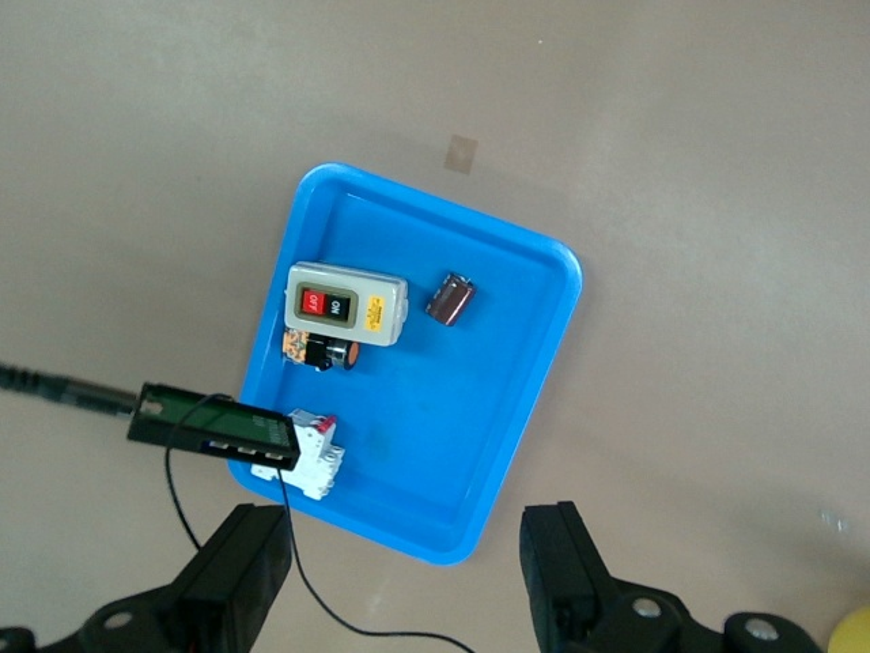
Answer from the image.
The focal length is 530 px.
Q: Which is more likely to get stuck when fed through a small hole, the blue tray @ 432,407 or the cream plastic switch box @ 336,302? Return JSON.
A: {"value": "the blue tray"}
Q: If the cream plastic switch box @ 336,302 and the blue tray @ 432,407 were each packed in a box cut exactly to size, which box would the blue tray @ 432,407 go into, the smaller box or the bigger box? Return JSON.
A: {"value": "the bigger box"}
